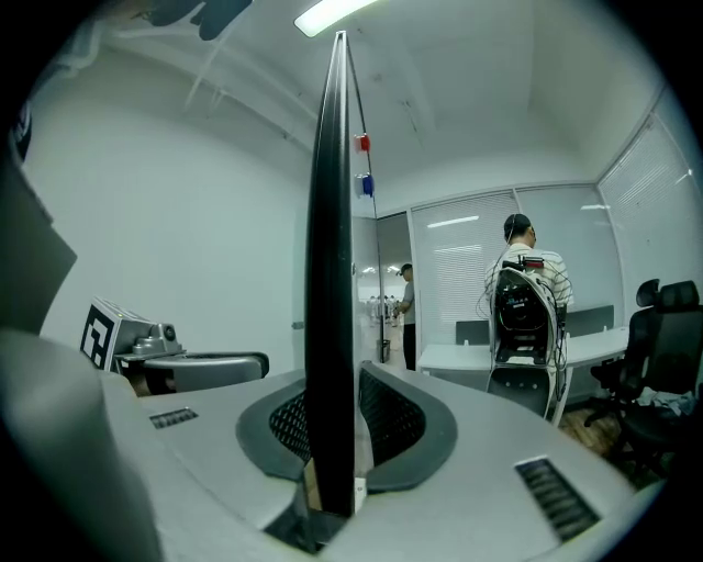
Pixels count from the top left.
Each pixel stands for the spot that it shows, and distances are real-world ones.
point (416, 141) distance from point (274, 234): 7.5 ft.
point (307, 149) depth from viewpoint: 6.9 ft.
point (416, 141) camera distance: 6.0 ft.
